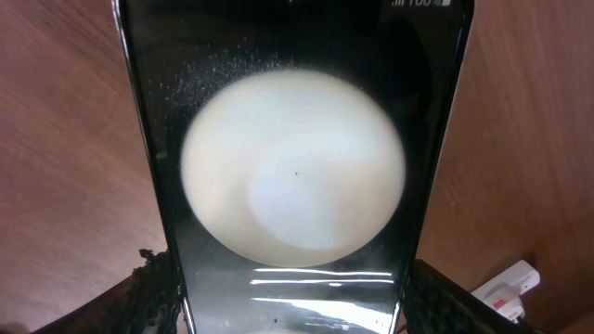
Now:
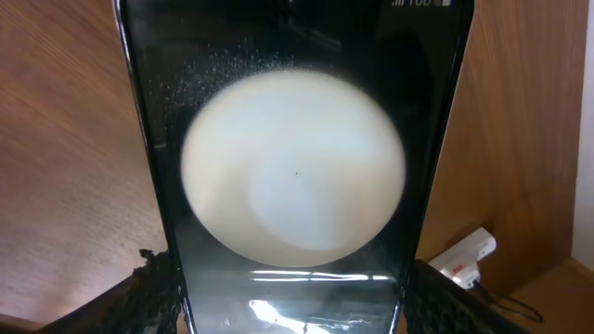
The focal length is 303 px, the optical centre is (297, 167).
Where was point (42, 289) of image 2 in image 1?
hidden
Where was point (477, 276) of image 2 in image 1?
[521, 313]
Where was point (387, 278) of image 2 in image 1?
moved
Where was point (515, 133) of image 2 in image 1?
[552, 164]
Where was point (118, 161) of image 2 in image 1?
hidden
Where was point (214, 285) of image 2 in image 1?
moved
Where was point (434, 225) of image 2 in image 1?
[471, 258]
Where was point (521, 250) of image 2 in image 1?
[568, 286]
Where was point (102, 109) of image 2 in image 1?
hidden
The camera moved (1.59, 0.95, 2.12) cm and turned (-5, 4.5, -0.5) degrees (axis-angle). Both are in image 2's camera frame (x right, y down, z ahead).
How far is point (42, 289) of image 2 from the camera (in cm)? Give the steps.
In image 1: hidden, so can't triangulate
Depth ≈ 32.7 cm
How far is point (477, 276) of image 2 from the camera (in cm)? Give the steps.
In image 1: (521, 313)
Lens distortion: small
With the camera's turn undone = (521, 313) rotated by (5, -4.5, 0.5) degrees = (478, 277)
Disparity in x = 478 − 477 = 1 px, too small to triangulate
Depth ≈ 52.0 cm
